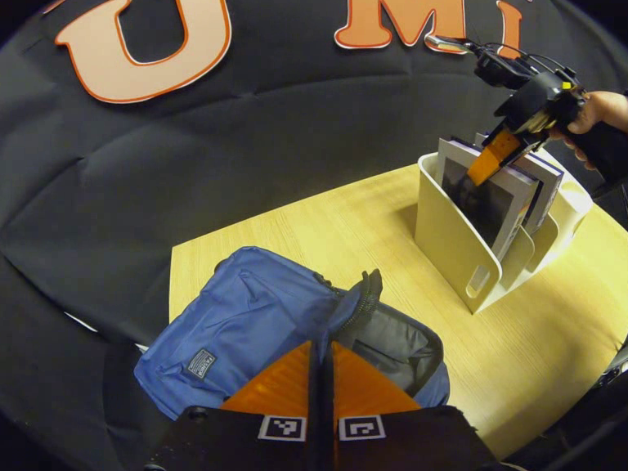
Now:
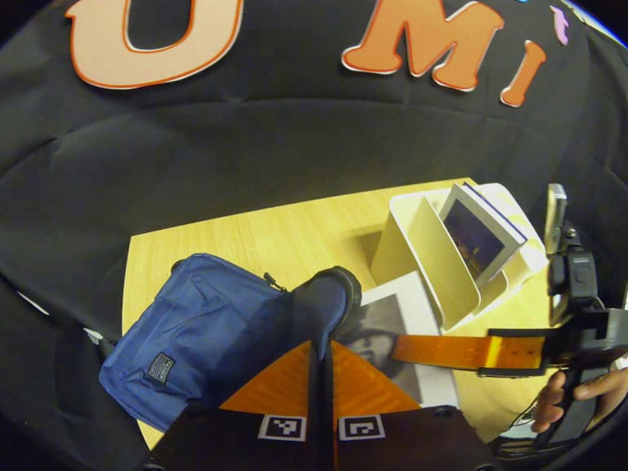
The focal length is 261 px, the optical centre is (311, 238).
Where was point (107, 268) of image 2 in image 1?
[152, 280]
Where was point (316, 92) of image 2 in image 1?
[321, 75]
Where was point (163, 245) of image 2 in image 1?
[204, 250]
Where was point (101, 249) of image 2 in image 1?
[143, 262]
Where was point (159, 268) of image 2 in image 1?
[203, 272]
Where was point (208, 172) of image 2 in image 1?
[237, 170]
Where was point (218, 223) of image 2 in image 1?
[256, 220]
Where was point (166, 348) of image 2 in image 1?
[208, 344]
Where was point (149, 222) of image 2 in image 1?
[188, 230]
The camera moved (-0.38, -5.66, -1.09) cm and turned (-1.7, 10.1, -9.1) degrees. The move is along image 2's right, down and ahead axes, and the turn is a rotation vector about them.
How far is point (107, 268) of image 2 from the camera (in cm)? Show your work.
Match in image 1: (152, 280)
Lens distortion: too large to triangulate
Depth by eye ≈ 53.6 cm
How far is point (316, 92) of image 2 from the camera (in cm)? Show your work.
Match in image 1: (321, 75)
Lens distortion: too large to triangulate
Depth by eye ≈ 39.9 cm
